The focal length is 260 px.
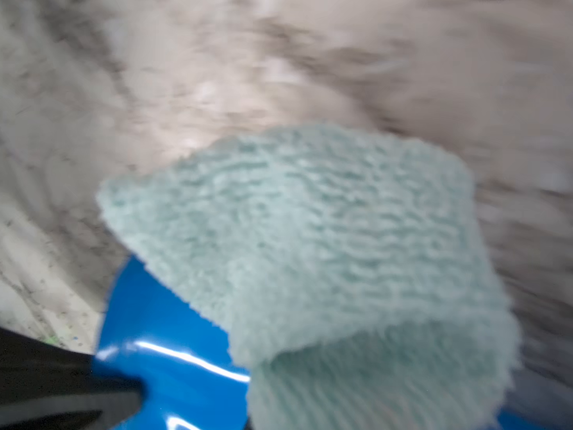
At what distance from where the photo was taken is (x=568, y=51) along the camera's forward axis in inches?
2.65

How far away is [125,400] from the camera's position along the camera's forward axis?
0.104 meters

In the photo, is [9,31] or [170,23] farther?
[9,31]

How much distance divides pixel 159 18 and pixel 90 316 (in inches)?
7.16

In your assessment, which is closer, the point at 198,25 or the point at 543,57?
the point at 543,57

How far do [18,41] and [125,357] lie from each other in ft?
0.584

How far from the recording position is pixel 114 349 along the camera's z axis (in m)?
0.101

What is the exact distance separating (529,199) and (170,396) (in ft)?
0.478

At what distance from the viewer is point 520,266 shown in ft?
0.270

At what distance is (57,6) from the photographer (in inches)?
5.27

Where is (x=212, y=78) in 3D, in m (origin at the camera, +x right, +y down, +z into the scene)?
(-0.031, -0.053, 0.109)

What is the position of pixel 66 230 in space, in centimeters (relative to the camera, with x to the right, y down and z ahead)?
(-14.4, 0.9, 17.3)

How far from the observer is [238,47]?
10.2 cm

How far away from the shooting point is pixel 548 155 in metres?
0.074

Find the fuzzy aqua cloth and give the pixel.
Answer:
[320,238]

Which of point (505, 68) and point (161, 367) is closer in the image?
point (505, 68)

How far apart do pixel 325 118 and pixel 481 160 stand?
5.1 cm

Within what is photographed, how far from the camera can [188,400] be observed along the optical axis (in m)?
0.110
